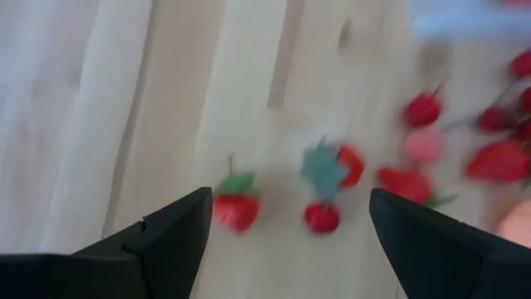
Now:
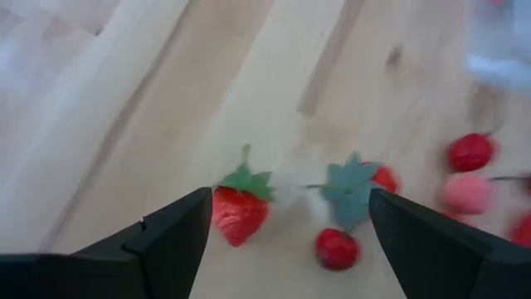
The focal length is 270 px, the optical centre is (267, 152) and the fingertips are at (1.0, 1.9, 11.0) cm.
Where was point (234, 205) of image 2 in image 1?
[231, 206]
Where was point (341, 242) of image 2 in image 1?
[324, 213]
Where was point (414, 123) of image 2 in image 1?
[370, 94]
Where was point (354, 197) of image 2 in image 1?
[328, 172]
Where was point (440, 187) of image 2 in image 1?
[402, 145]
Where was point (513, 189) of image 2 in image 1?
[464, 132]
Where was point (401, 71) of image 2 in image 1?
[352, 46]
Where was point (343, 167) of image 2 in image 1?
[315, 151]
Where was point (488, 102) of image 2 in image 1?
[435, 57]
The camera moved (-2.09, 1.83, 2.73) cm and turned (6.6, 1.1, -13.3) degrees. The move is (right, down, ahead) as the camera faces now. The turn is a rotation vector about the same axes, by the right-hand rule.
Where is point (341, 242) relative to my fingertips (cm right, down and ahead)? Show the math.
In image 1: (324, 213)
Lens distortion: small
With the camera's turn undone = (324, 213) rotated by (-6.6, -1.1, 13.3) degrees = (301, 258)
Shift in x = 301 - 341 = -40 px
Pixels from centre = 301 - 267 = 34 px
Depth = (focal length × move right - pixels from centre × move ahead) / shift = (270 × (-2.09) - 34 × 2.73) / (-40) = (-564.3 - 92.82) / (-40) = -657.12 / (-40) = 16.4 cm
Right of the camera = (x - centre x) × depth / focal length = (341 - 267) × 16.4 / 270 = 4.5 cm
Down from the camera = (y - centre y) × depth / focal length = (242 - 152) × 16.4 / 270 = 5.5 cm
Offset = (right, down, depth) - fingertips = (4.5, 5.5, 16.4) - (1.0, 1.9, 11.0) = (3.5, 3.6, 5.4) cm
Between the fingers? no
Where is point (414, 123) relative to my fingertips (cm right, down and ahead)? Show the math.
In image 1: (370, 94)
Lens distortion: small
With the camera's turn undone = (370, 94) rotated by (-6.6, -1.1, 13.3) degrees = (370, 150)
Shift in x = 370 - 414 = -44 px
Pixels from centre = 370 - 267 = 103 px
Depth = (focal length × move right - pixels from centre × move ahead) / shift = (270 × (-2.09) - 103 × 2.73) / (-44) = (-564.3 - 281.19) / (-44) = -845.49 / (-44) = 19.2 cm
Right of the camera = (x - centre x) × depth / focal length = (414 - 267) × 19.2 / 270 = 10.5 cm
Down from the camera = (y - centre y) × depth / focal length = (123 - 152) × 19.2 / 270 = -2.1 cm
Offset = (right, down, depth) - fingertips = (10.5, -2.1, 19.2) - (1.0, 1.9, 11.0) = (9.5, -4.0, 8.2) cm
Between the fingers? no
